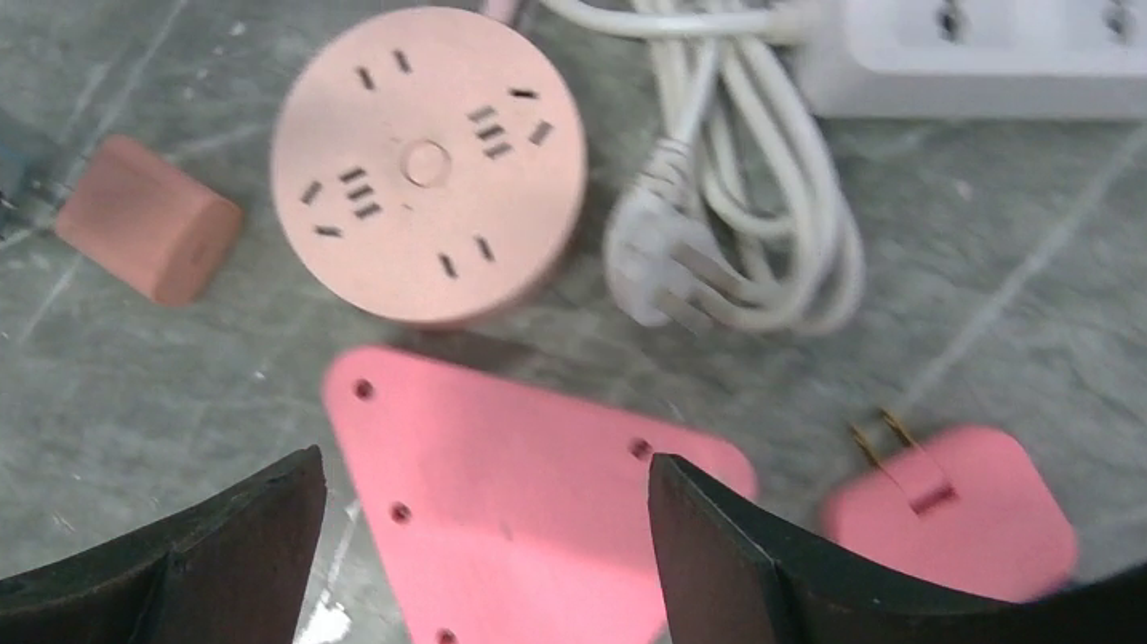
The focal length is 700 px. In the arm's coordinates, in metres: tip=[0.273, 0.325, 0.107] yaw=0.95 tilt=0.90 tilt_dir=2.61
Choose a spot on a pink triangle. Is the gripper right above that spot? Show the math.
Pink triangle: pixel (498, 467)
Spot straight below the gripper: (517, 447)
Offset right in the picture ≈ -0.006 m
Offset up in the picture ≈ -0.005 m
Picture right, in the arm's axes = (cos(yaw), sin(yaw)) = (cos(0.95), sin(0.95)) = (0.582, 0.813)
Picture up, in the arm's axes = (-sin(yaw), cos(yaw)) = (-0.813, 0.582)
Move = offset right * picture right + offset up * picture up = -0.006 * (0.582, 0.813) + (-0.005) * (-0.813, 0.582) = (0.001, -0.008) m
Target = tip + move = (0.273, 0.325) + (0.001, -0.008) = (0.274, 0.317) m
Length of the move = sqrt(0.001^2 + (-0.008)^2) = 0.008 m
Lined up (within 0.02 m)? 0.008 < 0.02, so yes
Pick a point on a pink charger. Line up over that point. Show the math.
Pink charger: pixel (951, 515)
Spot straight below the gripper: (517, 447)
Offset right in the picture ≈ 0.137 m
Offset up in the picture ≈ -0.021 m
Picture right, in the arm's axes = (cos(yaw), sin(yaw)) = (cos(0.95), sin(0.95)) = (0.582, 0.813)
Picture up, in the arm's axes = (-sin(yaw), cos(yaw)) = (-0.813, 0.582)
Move = offset right * picture right + offset up * picture up = 0.137 * (0.582, 0.813) + (-0.021) * (-0.813, 0.582) = (0.097, 0.099) m
Target = tip + move = (0.273, 0.325) + (0.097, 0.099) = (0.370, 0.424) m
Length of the move = sqrt(0.097^2 + 0.099^2) = 0.139 m
Lined up already (within 0.02 m)? 0.139 >= 0.02, so no
